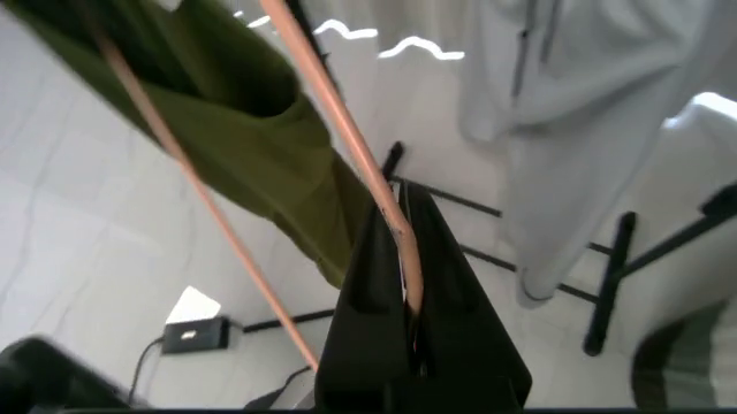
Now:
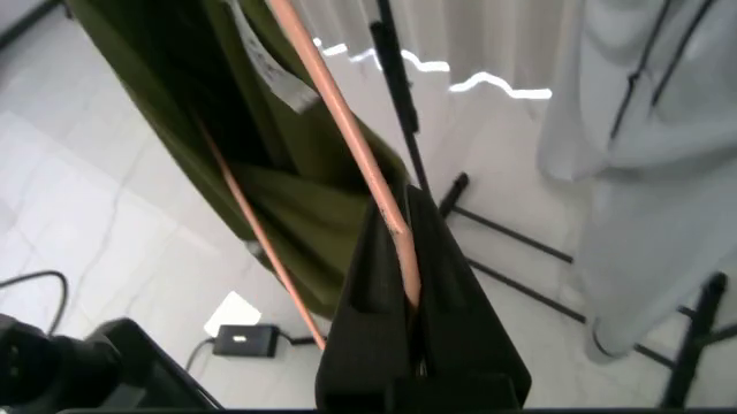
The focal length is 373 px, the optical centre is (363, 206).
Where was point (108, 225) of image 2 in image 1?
[26, 235]
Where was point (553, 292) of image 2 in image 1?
[490, 248]
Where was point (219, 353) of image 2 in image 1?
[169, 352]
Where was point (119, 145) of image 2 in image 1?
[25, 145]
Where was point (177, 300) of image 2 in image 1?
[117, 305]
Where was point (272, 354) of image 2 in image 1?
[224, 346]
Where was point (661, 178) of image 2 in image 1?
[560, 132]
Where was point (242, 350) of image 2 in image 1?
[193, 346]
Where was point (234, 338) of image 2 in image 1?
[183, 336]
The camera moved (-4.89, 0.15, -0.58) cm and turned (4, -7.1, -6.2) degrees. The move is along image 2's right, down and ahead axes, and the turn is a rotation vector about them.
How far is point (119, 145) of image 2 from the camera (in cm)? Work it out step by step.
Same point in image 1: (25, 145)
Lens distortion: small
Without the rotation = (25, 145) rotated by (-4, 7.1, 6.2) degrees = (110, 146)
Shift in x = 110 − 119 = -9 px, too small to triangulate
Depth ≈ 196.6 cm
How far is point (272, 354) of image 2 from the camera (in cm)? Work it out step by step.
Same point in image 1: (224, 346)
Lens distortion: small
Without the rotation = (224, 346) rotated by (-4, 7.1, 6.2) degrees = (256, 357)
Shift in x = 256 − 272 = -16 px
Pixels from centre = 256 − 363 = -107 px
Depth = (focal length × move right − pixels from centre × move ahead) / shift = (373 × (-4.89) − (-107) × (-0.58)) / (-16) = (-1823.97 − 62.06) / (-16) = -1886.03 / (-16) = 117.9 cm
